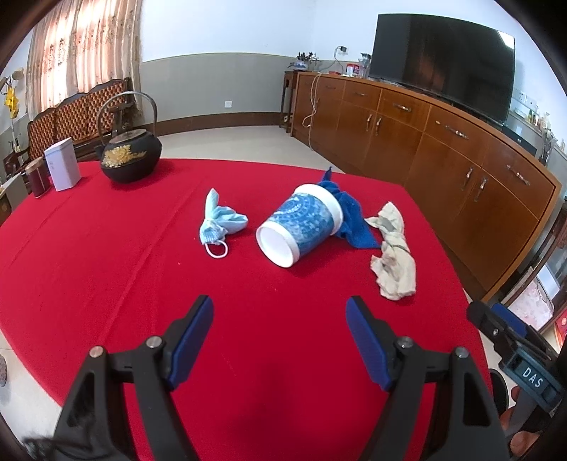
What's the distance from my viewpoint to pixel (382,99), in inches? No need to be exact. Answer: 40
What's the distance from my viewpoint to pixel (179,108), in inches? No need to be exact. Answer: 77
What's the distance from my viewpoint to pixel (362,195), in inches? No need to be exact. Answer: 15
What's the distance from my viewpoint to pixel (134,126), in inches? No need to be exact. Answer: 72
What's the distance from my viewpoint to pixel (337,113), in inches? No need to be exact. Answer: 56
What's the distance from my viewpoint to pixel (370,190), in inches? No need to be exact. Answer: 16
